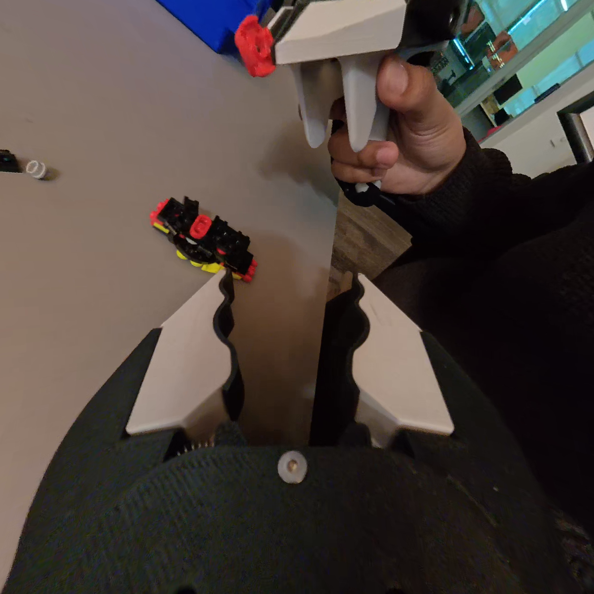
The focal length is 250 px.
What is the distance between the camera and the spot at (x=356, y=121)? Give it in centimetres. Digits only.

13.5

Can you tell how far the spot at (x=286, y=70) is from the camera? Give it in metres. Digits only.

0.320

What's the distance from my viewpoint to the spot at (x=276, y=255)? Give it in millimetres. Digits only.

193

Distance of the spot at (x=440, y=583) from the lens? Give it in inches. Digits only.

1.5

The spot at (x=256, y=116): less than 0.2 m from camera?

No

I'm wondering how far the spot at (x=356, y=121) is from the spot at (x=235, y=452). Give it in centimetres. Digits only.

15.8

